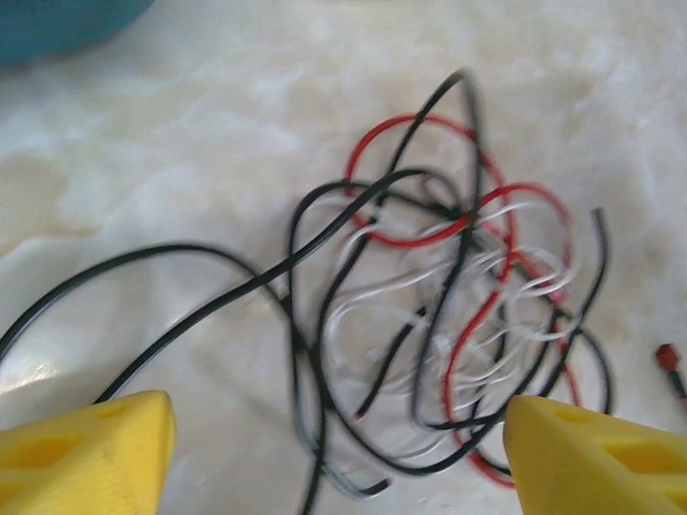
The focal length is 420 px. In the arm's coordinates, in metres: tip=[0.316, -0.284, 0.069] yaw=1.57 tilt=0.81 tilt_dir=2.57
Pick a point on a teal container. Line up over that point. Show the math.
Teal container: pixel (37, 27)
Spot straight below the gripper: (259, 392)
Gap right in the picture ≈ -0.070 m
Gap up in the picture ≈ 0.090 m
Picture right, in the arm's axes = (cos(yaw), sin(yaw)) = (cos(1.57), sin(1.57)) = (0.001, 1.000)
Picture up, in the arm's axes = (-sin(yaw), cos(yaw)) = (-1.000, 0.001)
Move = gap right × picture right + gap up × picture up = -0.070 × (0.001, 1.000) + 0.090 × (-1.000, 0.001) = (-0.090, -0.070) m
Target = tip + move = (0.316, -0.284) + (-0.090, -0.070) = (0.226, -0.354) m
Length of the move = √((-0.090)² + (-0.070)²) = 0.114 m
Lined up before moving (within 0.02 m)? 0.114 ≥ 0.02, so no
